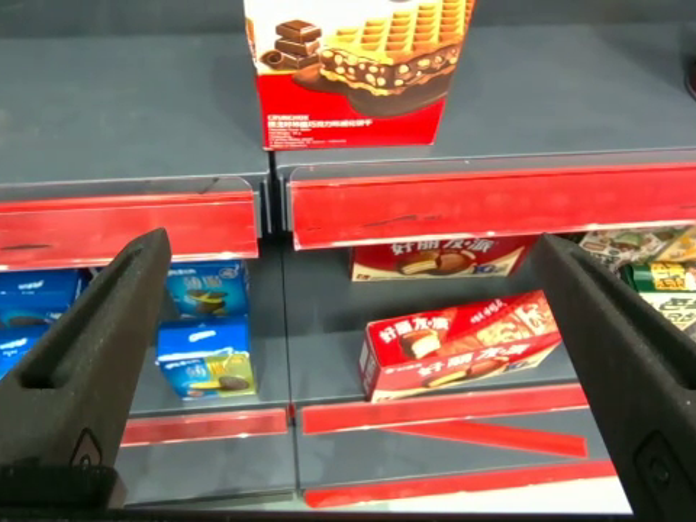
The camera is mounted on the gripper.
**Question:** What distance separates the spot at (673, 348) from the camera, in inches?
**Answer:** 3.5 in, roughly.

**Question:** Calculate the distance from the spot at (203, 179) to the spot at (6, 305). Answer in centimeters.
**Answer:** 38.8 cm or so.

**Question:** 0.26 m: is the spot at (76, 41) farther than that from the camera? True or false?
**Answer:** true

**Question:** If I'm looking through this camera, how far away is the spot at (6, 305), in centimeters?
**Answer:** Around 49.4 cm.

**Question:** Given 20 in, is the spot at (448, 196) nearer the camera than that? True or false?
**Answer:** true

